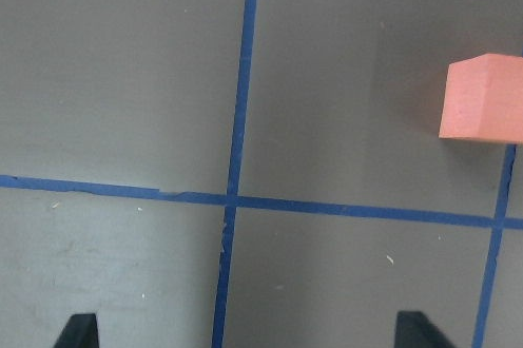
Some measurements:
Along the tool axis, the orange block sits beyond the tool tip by 234 mm.
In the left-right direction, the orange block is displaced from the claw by 194 mm to the right.
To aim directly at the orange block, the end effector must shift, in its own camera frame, up.
